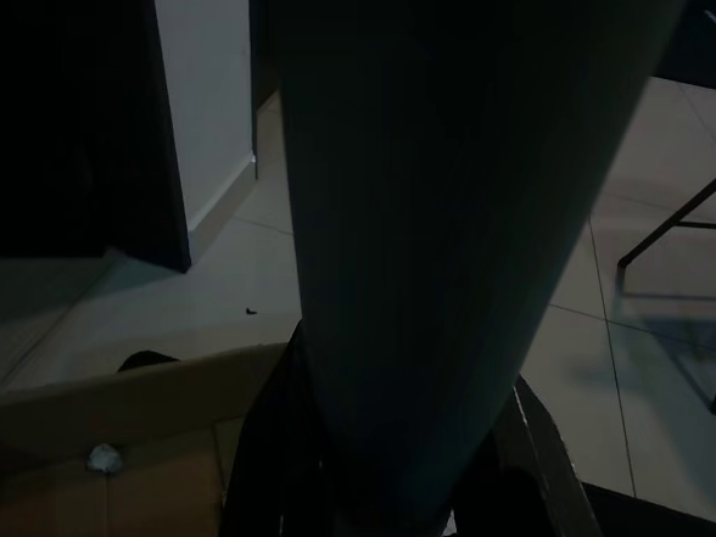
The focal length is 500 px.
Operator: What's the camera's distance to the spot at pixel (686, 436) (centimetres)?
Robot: Depth: 90.5 centimeters.
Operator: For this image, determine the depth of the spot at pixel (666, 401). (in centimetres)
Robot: It's about 95.4 centimeters away.
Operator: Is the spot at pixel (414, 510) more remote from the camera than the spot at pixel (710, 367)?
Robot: no
